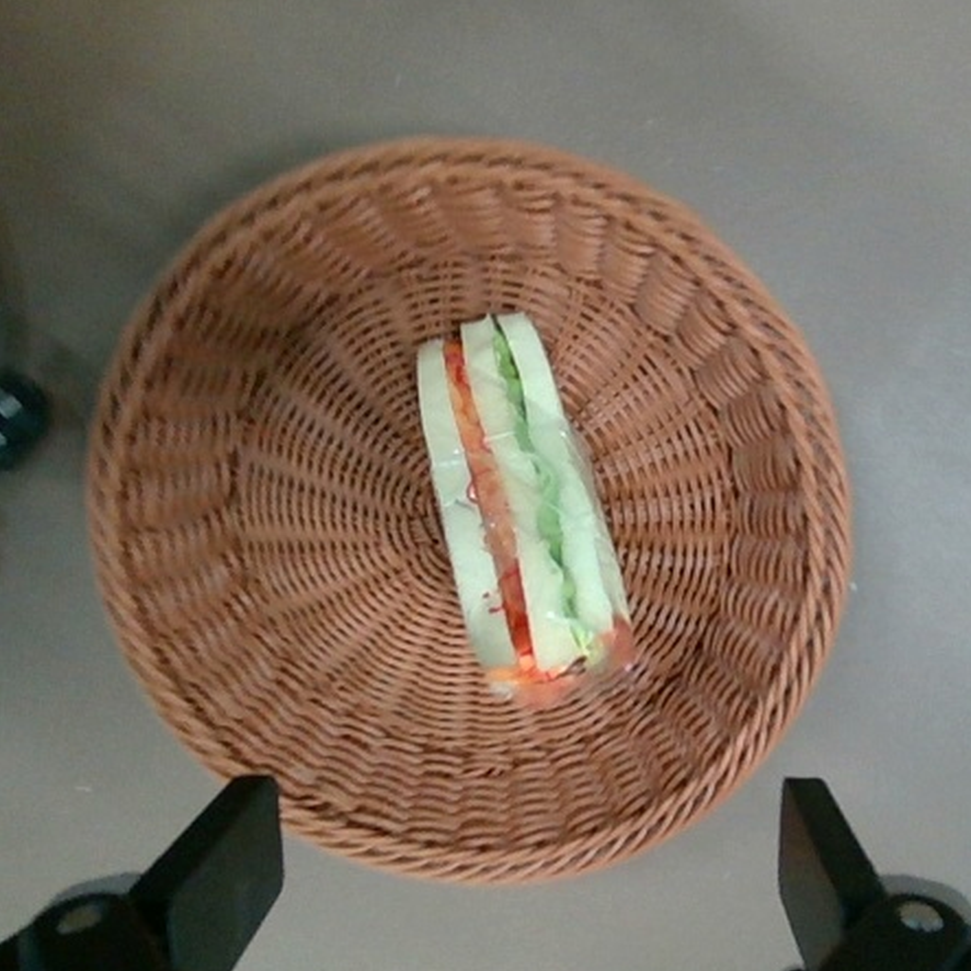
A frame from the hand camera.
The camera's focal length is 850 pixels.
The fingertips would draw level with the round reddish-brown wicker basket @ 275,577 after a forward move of 21 cm.
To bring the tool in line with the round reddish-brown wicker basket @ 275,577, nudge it left.
